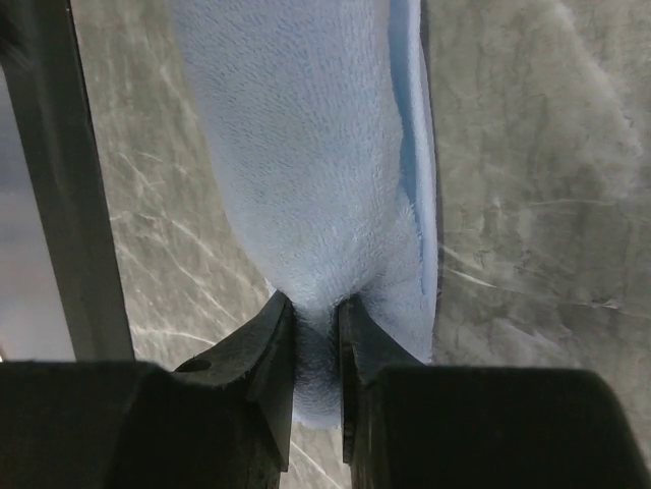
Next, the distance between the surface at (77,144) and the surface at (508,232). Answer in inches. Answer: Estimated: 11.9 in.
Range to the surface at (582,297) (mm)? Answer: Maybe 128 mm.
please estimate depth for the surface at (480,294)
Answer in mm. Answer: The camera is 148 mm from the surface at (480,294).
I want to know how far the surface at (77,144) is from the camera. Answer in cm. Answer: Approximately 29.4 cm.
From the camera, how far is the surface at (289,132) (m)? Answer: Close to 0.114 m.
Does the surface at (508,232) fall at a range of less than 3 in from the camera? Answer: No.
